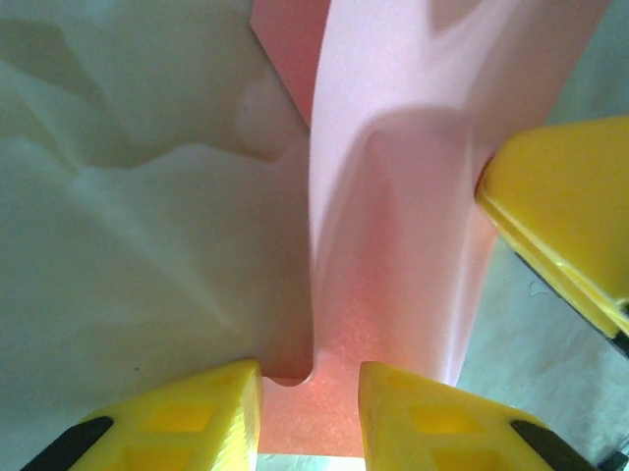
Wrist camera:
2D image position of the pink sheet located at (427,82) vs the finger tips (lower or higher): Higher
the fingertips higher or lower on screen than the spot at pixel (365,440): Higher
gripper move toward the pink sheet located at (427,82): Right 2.7 centimeters, up 6.5 centimeters and forward 2.8 centimeters
